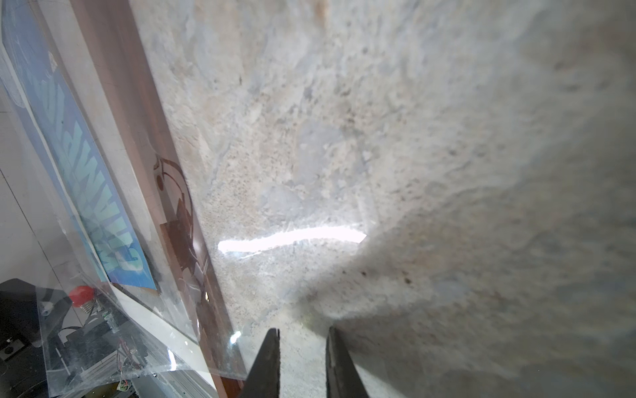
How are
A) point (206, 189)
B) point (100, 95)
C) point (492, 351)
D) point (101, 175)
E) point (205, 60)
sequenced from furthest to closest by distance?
point (101, 175)
point (100, 95)
point (206, 189)
point (205, 60)
point (492, 351)

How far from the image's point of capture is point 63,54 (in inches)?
6.34

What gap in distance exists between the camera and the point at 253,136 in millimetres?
86

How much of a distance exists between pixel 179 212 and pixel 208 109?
0.227 ft

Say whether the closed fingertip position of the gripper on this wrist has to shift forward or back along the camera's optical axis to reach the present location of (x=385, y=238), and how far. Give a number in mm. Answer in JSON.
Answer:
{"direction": "back", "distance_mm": 26}

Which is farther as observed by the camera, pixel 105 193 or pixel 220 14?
pixel 105 193

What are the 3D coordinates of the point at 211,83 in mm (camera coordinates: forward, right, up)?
(89, -38, 49)

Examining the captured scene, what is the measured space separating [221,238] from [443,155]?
0.11m

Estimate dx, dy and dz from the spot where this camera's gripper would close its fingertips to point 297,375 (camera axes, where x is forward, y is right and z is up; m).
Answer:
(0.027, -0.004, -0.031)

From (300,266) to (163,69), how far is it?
106mm

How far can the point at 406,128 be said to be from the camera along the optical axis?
0.06 metres

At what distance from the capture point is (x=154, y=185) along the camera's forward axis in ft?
0.47

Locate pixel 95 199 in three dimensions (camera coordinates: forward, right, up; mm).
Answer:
(240, -227, 16)

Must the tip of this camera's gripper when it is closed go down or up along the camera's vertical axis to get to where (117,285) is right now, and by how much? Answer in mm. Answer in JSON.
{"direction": "down", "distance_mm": 45}

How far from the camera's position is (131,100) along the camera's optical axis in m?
0.13

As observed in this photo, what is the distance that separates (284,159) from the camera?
3.17 inches

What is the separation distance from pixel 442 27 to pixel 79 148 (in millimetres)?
296

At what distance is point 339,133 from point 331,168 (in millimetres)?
10

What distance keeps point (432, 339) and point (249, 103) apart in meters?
0.10

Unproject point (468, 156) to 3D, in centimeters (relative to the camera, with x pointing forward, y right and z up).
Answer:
(5.0, 3.7, 1.2)

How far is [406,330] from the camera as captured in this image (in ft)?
0.24

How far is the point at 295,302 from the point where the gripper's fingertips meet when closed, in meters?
0.02

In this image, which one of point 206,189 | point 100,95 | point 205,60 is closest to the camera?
point 205,60

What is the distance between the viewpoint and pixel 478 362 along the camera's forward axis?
0.06 metres

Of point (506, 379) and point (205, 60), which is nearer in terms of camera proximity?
point (506, 379)

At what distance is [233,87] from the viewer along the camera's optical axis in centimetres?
8.4

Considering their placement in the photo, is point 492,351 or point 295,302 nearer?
point 492,351
